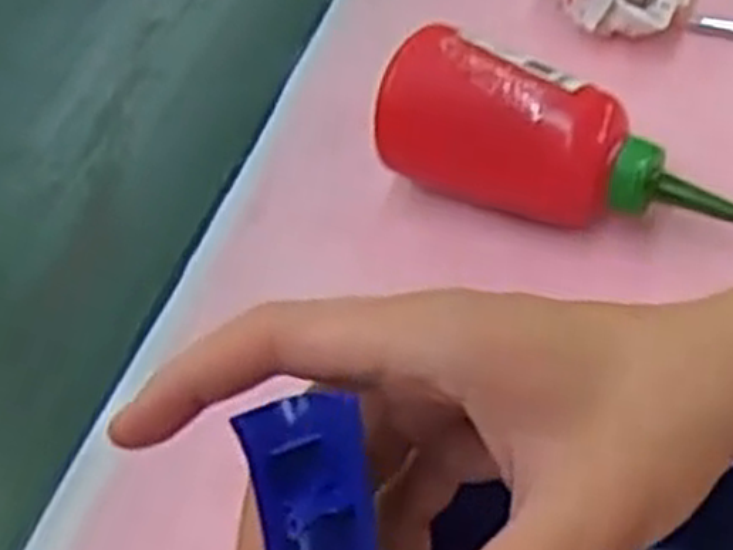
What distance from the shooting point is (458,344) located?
10.19 inches

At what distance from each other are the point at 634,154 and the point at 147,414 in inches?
9.06

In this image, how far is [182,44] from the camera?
592 millimetres

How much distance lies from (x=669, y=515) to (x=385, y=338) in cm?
7.9

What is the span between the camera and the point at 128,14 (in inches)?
23.86

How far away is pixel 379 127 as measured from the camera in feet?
1.531

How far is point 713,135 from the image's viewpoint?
0.464 meters

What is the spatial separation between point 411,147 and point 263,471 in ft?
0.725

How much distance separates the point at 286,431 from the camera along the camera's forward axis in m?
0.267

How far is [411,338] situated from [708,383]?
0.072 meters

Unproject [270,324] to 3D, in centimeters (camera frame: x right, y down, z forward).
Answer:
(-2.1, 1.1, 26.7)

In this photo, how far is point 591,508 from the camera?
258 millimetres

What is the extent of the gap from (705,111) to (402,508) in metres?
0.250

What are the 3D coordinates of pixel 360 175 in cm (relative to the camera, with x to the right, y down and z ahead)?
(-0.2, -4.2, 47.8)

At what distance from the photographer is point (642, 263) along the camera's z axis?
0.439 m

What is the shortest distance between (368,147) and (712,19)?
0.175 metres

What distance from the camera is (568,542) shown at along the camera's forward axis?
25.7 centimetres

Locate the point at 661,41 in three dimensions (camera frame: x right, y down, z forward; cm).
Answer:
(13.7, -10.9, 50.5)
